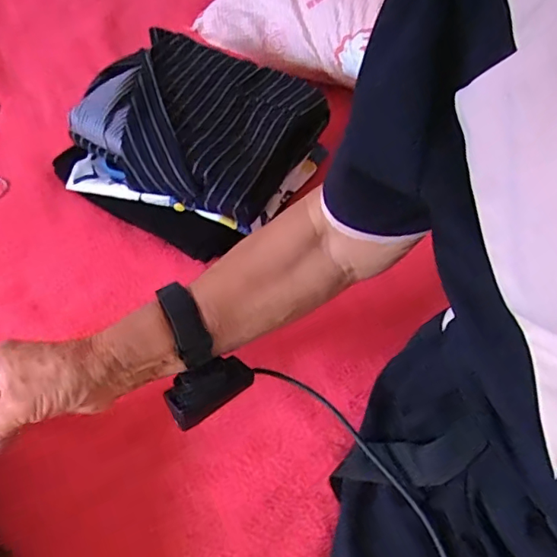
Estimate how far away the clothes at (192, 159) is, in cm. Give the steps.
Opposite edges: (93, 79), (299, 190)
Actual size ~ 30.6 cm
Size in the image = sqrt((299 - 93)**2 + (190 - 79)**2) = 234 px
Focal length ~ 520 px
Distance = focal length * actual size / size in the image = 520 * 30.6 / 234 = 68.0 cm
